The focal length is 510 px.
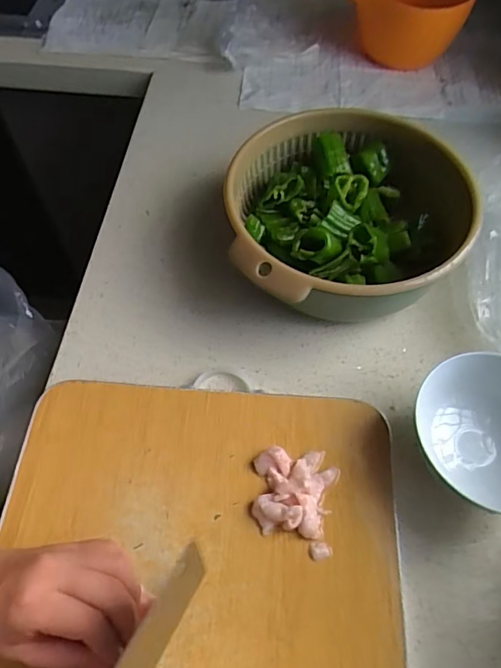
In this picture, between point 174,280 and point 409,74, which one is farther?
point 409,74

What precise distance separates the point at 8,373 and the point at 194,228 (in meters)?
0.244

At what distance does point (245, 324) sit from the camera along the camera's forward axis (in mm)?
494

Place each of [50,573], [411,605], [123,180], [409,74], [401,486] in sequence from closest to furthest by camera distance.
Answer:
[50,573]
[411,605]
[401,486]
[123,180]
[409,74]

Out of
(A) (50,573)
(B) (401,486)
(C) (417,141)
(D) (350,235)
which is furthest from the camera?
(C) (417,141)

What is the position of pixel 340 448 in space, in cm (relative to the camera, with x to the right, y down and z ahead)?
(7.4, 9.3, 41.3)

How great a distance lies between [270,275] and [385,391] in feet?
0.500

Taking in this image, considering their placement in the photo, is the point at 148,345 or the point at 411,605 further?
the point at 148,345

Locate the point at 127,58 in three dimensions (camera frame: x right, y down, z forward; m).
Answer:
(-0.178, -0.398, 0.731)

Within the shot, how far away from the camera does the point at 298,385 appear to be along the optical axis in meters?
0.460

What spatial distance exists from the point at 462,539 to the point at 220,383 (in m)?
0.232

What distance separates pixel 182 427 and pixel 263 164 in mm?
292

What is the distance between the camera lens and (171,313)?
1.645ft

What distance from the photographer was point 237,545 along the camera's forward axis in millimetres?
376

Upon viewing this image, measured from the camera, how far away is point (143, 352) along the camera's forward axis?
47.7 cm

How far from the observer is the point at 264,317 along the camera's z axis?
497mm

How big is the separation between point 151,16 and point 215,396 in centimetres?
66.4

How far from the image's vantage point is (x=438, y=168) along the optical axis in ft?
1.684

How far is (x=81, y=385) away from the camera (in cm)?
44.0

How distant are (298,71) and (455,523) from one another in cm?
61.5

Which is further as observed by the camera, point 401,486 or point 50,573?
point 401,486

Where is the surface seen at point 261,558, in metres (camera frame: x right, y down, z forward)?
(0.008, 0.165, 0.372)

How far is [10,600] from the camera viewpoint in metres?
0.289
